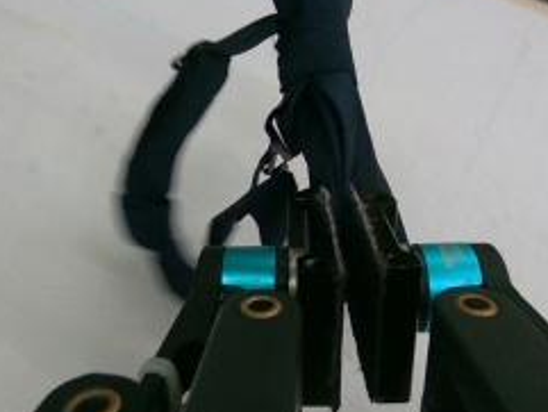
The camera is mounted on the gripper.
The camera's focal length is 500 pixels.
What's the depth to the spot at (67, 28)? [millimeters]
Somewhere near 264mm.
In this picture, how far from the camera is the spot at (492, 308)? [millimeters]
The depth is 69mm.
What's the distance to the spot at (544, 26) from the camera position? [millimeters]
That's 337mm.
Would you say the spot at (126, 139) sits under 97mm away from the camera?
No.
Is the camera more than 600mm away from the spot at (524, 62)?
No.
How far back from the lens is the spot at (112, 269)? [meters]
Its depth is about 0.178m.
